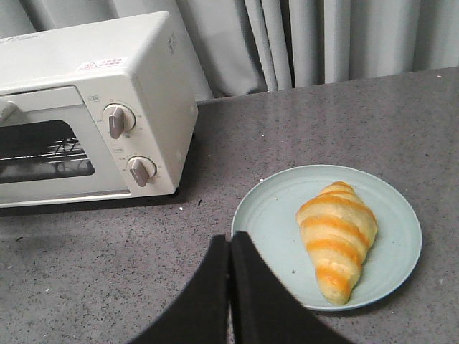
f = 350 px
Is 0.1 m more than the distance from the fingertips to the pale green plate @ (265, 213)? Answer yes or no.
No
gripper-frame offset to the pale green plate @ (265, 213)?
Right: 0.046 m, down: 0.143 m, forward: 0.295 m
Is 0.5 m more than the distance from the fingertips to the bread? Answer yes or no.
Yes
